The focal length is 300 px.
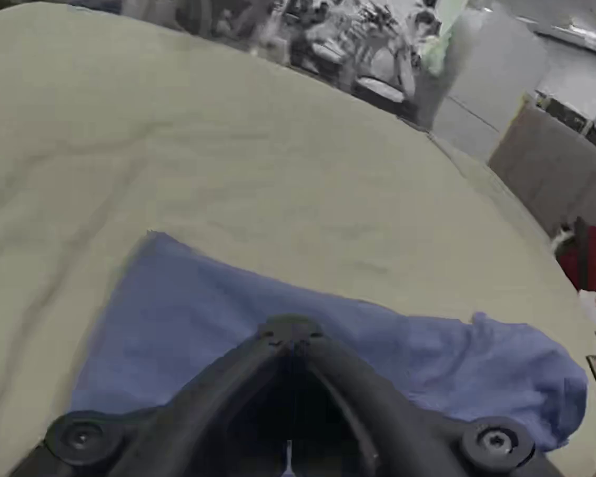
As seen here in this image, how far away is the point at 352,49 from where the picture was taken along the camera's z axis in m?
3.249

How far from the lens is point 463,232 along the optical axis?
499 mm

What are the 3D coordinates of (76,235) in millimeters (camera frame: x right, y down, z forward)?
(-173, 5, 193)

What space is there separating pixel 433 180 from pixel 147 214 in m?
0.610

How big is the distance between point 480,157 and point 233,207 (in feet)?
11.973

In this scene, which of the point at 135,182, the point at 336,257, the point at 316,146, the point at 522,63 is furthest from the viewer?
the point at 522,63

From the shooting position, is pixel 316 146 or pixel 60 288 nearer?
pixel 60 288

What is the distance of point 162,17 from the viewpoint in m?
0.924

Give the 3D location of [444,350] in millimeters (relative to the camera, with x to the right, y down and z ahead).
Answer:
(139, 112, 259)

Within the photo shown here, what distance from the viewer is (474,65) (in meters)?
2.399

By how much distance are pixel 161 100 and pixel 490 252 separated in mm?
634

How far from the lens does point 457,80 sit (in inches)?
99.93

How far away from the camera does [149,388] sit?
145 mm

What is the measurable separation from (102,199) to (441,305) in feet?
1.218

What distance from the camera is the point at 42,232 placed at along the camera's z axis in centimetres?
17.8

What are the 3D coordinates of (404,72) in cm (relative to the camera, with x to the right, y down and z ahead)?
(111.2, -165.9, 261.7)

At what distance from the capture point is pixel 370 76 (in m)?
2.785

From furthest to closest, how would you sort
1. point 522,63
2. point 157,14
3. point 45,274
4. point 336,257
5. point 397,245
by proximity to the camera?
point 522,63 → point 157,14 → point 397,245 → point 336,257 → point 45,274

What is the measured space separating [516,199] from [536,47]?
279.2 cm

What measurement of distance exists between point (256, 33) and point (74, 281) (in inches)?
53.46

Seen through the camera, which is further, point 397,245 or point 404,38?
point 404,38

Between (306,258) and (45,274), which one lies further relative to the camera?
(306,258)

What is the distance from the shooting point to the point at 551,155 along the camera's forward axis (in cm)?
82.0
